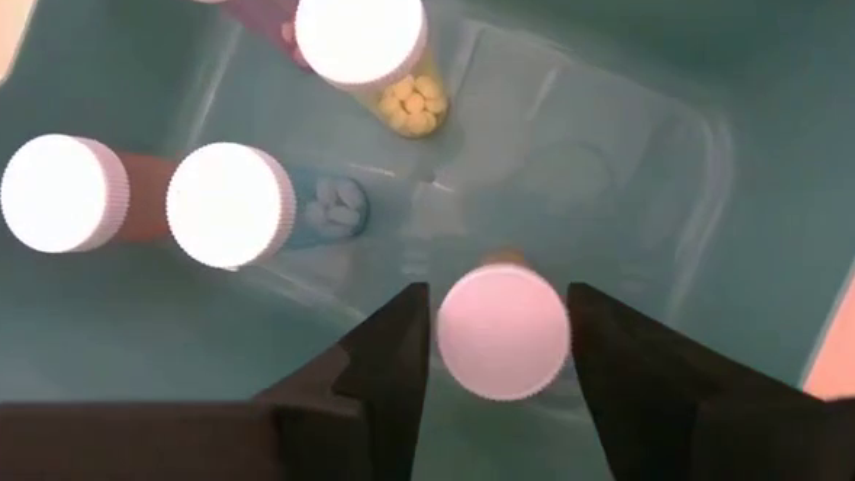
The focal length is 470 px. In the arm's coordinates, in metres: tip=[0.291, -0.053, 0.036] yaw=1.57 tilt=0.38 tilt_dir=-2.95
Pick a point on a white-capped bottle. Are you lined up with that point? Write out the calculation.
White-capped bottle: pixel (501, 332)
Where the gripper would land: (501, 305)
Gap right in the image ≈ 0.000 m
Gap up in the image ≈ -0.003 m
Image right, in the arm's axes = (cos(yaw), sin(yaw)) = (cos(1.57), sin(1.57)) = (0.001, 1.000)
Image up, in the arm's axes = (-sin(yaw), cos(yaw)) = (-1.000, 0.001)
Move = gap right * image right + gap up * image up = 0.000 * (0.001, 1.000) + (-0.003) * (-1.000, 0.001) = (0.003, 0.000) m
Goal = tip + move = (0.291, -0.053) + (0.003, 0.000) = (0.294, -0.053) m
Length of the move = sqrt(0.003^2 + 0.000^2) = 0.003 m
Lined up (within 0.02 m)? 0.003 < 0.02, so yes
